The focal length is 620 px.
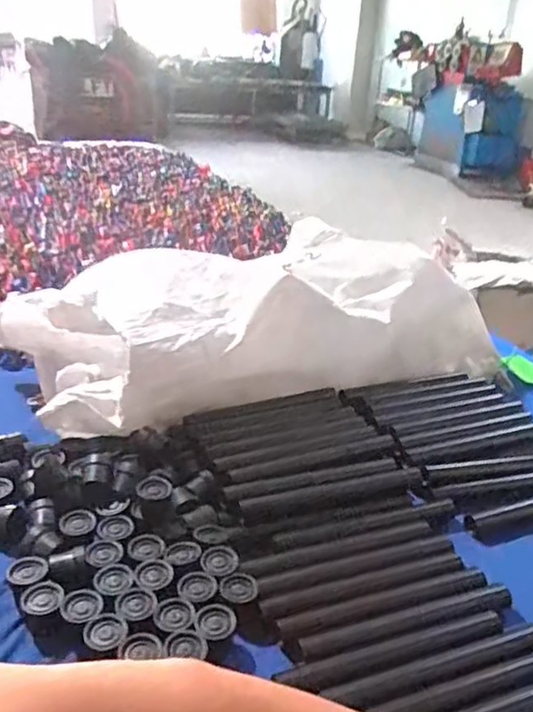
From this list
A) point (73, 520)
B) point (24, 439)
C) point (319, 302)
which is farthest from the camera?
point (319, 302)

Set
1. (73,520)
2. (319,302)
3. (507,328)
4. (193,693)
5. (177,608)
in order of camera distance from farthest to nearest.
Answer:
(507,328) > (319,302) > (73,520) > (177,608) > (193,693)

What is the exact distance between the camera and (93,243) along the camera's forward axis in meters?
1.46

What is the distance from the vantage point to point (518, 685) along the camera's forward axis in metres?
0.51

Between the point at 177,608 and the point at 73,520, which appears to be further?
the point at 73,520

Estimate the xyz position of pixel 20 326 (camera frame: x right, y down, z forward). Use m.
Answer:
(-0.352, -0.042, 0.887)

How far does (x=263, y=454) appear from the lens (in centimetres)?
73.3

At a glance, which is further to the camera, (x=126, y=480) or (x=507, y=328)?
(x=507, y=328)

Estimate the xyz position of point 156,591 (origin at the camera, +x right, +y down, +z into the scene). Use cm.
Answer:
(-10.1, 21.5, 55.8)

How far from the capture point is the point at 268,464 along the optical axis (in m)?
0.72

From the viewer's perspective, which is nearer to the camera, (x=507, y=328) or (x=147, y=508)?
(x=147, y=508)

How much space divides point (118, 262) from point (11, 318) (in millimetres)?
188

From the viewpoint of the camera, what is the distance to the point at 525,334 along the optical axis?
1.86 meters

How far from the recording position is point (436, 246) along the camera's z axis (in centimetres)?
198.6

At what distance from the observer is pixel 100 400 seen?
76.6 cm

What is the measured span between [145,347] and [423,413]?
39.0cm

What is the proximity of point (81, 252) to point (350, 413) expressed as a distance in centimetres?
88.1

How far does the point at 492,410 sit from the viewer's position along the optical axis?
2.939 ft

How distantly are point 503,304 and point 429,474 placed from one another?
1.19m

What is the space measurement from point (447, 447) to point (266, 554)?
0.31 meters

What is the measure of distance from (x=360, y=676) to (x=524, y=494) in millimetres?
351

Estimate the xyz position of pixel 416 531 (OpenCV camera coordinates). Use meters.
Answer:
(0.165, 0.193, 0.673)

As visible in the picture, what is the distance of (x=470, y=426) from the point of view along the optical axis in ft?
2.78
